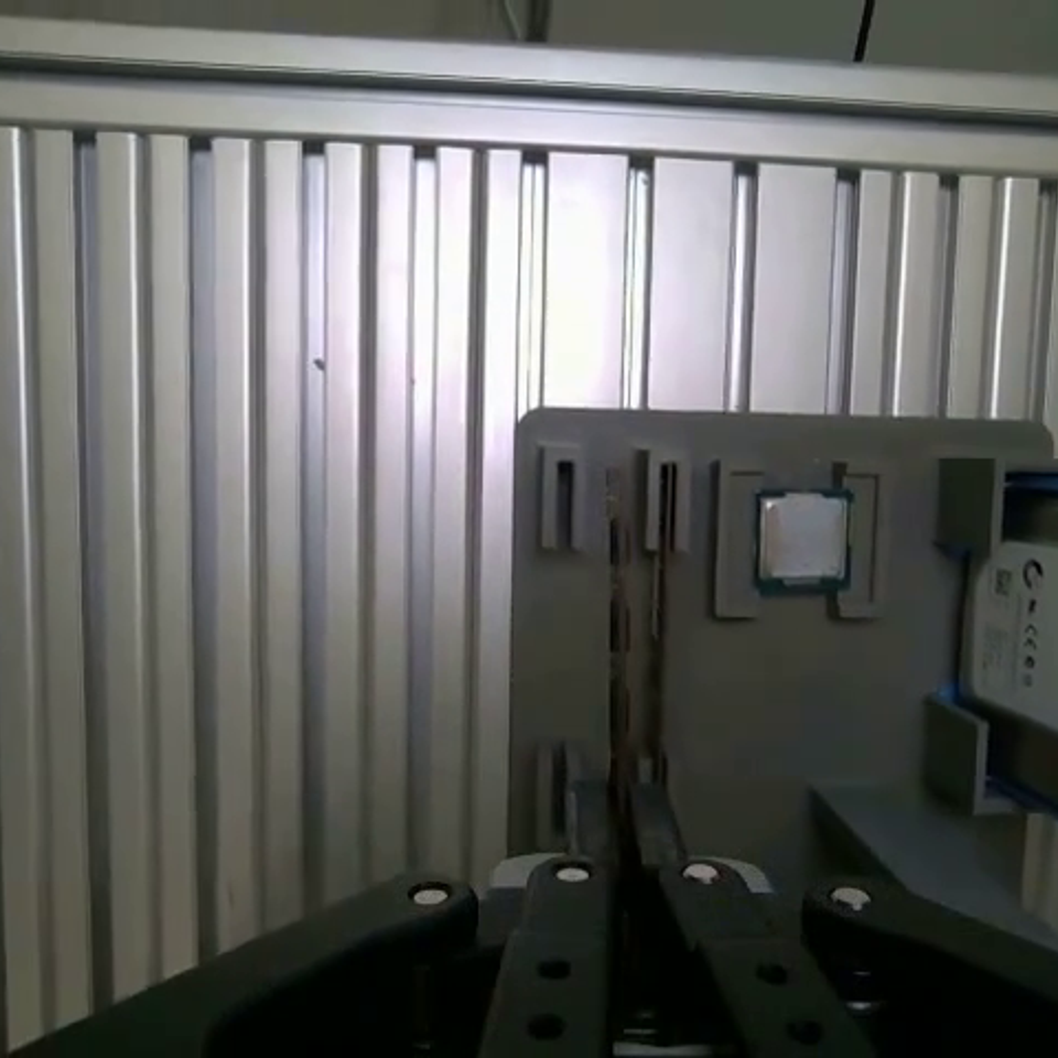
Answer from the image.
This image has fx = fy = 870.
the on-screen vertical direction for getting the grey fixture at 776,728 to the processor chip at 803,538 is up
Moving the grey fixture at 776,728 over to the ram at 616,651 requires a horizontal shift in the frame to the left.
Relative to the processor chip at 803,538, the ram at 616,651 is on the left in the image.
